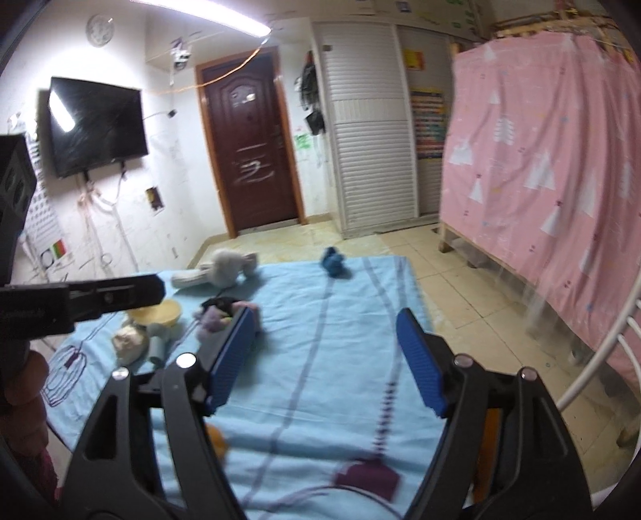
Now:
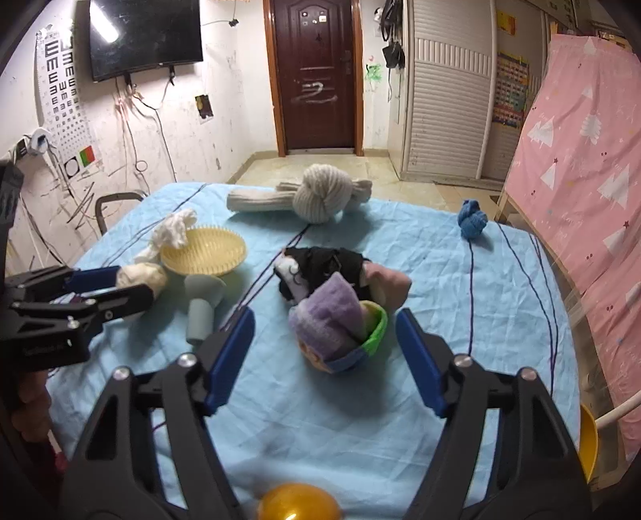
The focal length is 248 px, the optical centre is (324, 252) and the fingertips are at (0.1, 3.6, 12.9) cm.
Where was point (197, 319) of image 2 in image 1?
[155, 347]
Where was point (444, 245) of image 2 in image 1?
[309, 284]
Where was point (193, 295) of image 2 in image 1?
[151, 335]
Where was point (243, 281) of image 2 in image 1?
[182, 328]
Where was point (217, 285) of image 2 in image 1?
[164, 329]
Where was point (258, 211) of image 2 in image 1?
[191, 286]
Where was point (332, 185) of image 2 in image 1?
[226, 261]
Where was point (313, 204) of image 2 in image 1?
[218, 275]
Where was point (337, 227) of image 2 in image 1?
[240, 287]
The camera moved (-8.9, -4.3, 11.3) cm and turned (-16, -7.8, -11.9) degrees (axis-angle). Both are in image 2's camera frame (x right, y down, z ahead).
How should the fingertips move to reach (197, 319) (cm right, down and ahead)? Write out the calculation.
Match in image 1: (155, 347)
Lens distortion: too large to triangulate
Depth ~ 14.6 cm
Right of the camera ~ -8.5 cm
Down from the camera ~ 4.5 cm
From the fingertips = (right, down, depth) - fingertips = (-8.5, 4.5, 14.6) - (0.1, 3.6, 12.9) = (-8.6, 0.9, 1.7) cm
Is that point where the fingertips would close? no
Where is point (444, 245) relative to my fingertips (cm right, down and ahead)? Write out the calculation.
Match in image 1: (309, 284)
Lens distortion: too large to triangulate
Depth ~ 21.7 cm
Right of the camera ~ 11.4 cm
Down from the camera ~ -0.7 cm
From the fingertips = (right, down, depth) - fingertips = (11.4, -0.7, 21.7) - (0.1, 3.6, 12.9) = (11.3, -4.3, 8.8) cm
Is that point where the fingertips would close? no
